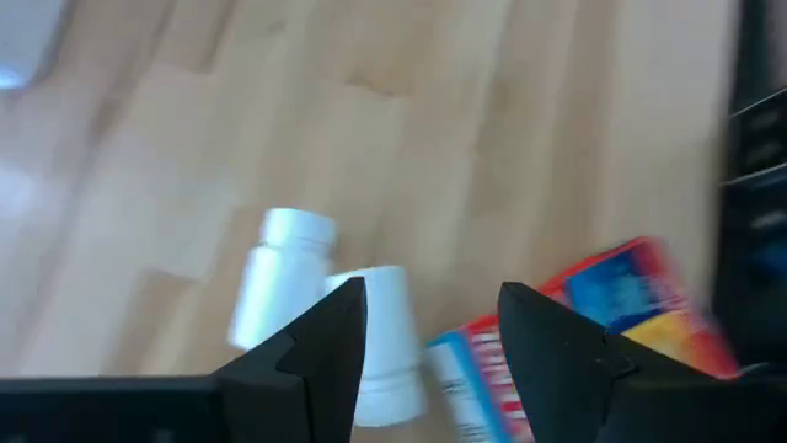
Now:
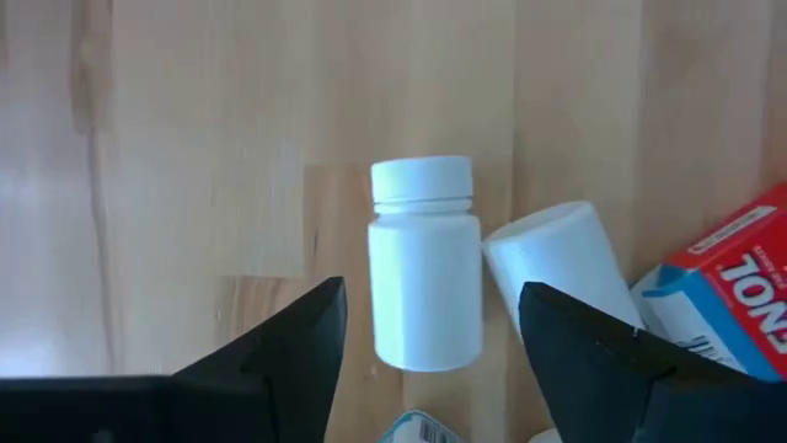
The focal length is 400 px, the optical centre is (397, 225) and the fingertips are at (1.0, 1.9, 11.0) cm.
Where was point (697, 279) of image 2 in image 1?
[458, 336]
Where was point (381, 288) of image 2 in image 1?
[256, 294]
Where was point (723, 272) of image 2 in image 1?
[475, 335]
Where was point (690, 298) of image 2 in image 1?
[452, 349]
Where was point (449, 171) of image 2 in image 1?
[322, 225]
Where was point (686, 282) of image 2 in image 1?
[452, 336]
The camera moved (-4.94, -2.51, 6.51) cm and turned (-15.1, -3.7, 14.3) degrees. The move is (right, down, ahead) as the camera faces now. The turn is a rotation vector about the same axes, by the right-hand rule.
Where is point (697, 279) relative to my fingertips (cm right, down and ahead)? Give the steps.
Same point in image 1: (458, 336)
Lens distortion: small
Without the rotation = (458, 336) rotated by (15.1, 3.7, -14.3) degrees = (494, 208)
Parallax in x = 494 - 697 = -203 px
Pixels from centre = 494 - 397 = 97 px
Depth = (focal length * move right - pixels from centre * move ahead) / parallax = (400 * (-4.94) - 97 * 6.51) / (-203) = (-1976 - 631.47) / (-203) = -2607.47 / (-203) = 12.8 cm
Right of the camera = (x - centre x) * depth / focal length = (697 - 397) * 12.8 / 400 = 9.6 cm
Down from the camera = (y - centre y) * depth / focal length = (279 - 225) * 12.8 / 400 = 1.7 cm
Offset = (right, down, depth) - fingertips = (9.6, 1.7, 12.8) - (1.0, 1.9, 11.0) = (8.6, -0.2, 1.8) cm
Between the fingers? no
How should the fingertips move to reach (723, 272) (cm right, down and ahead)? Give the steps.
Same point in image 1: (475, 335)
Lens distortion: small
Without the rotation = (475, 335) rotated by (15.1, 3.7, -14.3) degrees = (511, 204)
Parallax in x = 511 - 723 = -212 px
Pixels from centre = 511 - 397 = 114 px
Depth = (focal length * move right - pixels from centre * move ahead) / parallax = (400 * (-4.94) - 114 * 6.51) / (-212) = (-1976 - 742.14) / (-212) = -2718.14 / (-212) = 12.8 cm
Right of the camera: about 10.6 cm
Down from the camera: about 1.5 cm
Offset = (right, down, depth) - fingertips = (10.6, 1.5, 12.8) - (1.0, 1.9, 11.0) = (9.6, -0.4, 1.8) cm
Between the fingers? no
